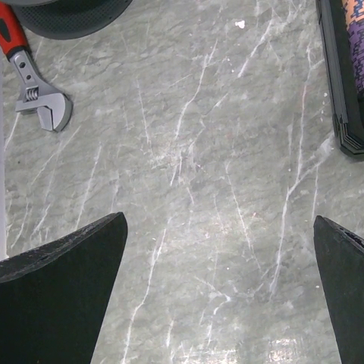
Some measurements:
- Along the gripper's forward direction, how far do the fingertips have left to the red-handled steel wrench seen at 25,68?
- 29.4 cm.
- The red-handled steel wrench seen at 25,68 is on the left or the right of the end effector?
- Left.
